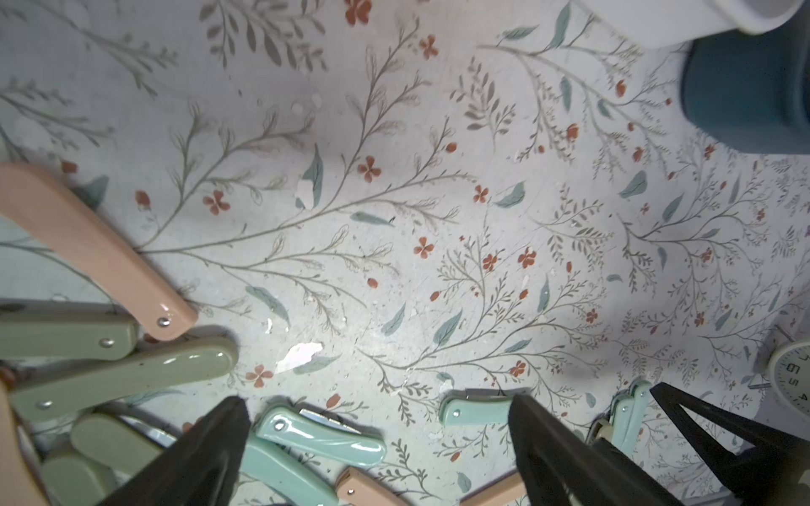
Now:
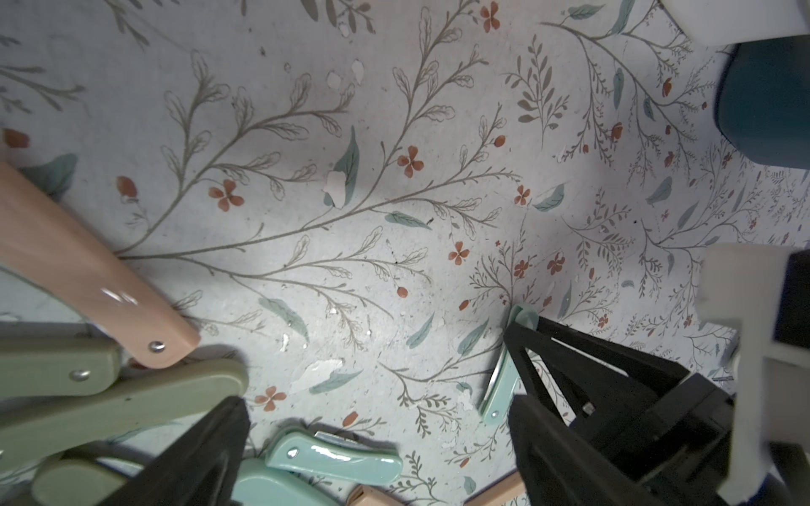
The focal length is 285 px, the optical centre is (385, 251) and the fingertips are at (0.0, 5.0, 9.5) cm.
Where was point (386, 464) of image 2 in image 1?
[372, 449]
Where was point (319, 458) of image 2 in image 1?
[305, 435]
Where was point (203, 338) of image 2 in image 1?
[201, 319]
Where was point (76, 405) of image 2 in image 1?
[103, 367]
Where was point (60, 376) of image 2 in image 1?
[92, 343]
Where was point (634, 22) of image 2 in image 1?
[572, 36]
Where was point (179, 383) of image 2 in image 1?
[181, 354]
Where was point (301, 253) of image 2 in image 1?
[279, 248]
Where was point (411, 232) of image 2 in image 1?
[375, 230]
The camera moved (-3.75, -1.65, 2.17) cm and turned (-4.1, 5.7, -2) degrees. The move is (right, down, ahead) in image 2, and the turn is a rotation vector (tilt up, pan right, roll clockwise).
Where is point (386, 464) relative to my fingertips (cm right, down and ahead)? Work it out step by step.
In image 1: (372, 449)
Lens distortion: small
With the camera's turn undone = (372, 449) rotated by (4.1, -5.7, 2) degrees = (338, 421)
Disparity in x = 338 − 386 = -48 px
Pixels from centre = 338 − 385 = -47 px
Depth = (focal length × move right − pixels from centre × move ahead) ÷ disparity = (285 × (-3.75) − (-47) × 2.17) ÷ (-48) = (-1068.75 − (-101.99)) ÷ (-48) = -966.76 ÷ (-48) = 20.1 cm
Right of the camera ≈ 0.1 cm
Down from the camera ≈ 14.1 cm
From the fingertips = (right, down, depth) − fingertips = (0.1, 14.1, 20.1) − (0.0, 5.0, 9.5) = (0.1, 9.1, 10.6) cm
Is that point where the fingertips would close? no
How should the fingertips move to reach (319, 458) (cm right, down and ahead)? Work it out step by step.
In image 1: (305, 435)
Lens distortion: small
With the camera's turn undone = (305, 435) rotated by (4.1, -5.7, 2) degrees = (272, 410)
Disparity in y = 410 − 458 = -48 px
Pixels from centre = 410 − 251 = 159 px
Depth = (focal length × move down − pixels from centre × move ahead) ÷ disparity = (285 × (-1.65) − 159 × 2.17) ÷ (-48) = (-470.25 − 345.03) ÷ (-48) = -815.28 ÷ (-48) = 17.0 cm
Right of the camera ≈ -3.9 cm
Down from the camera ≈ 11.6 cm
From the fingertips = (right, down, depth) − fingertips = (-3.9, 11.6, 17.0) − (0.0, 5.0, 9.5) = (-3.9, 6.6, 7.5) cm
Is that point where the fingertips would close? no
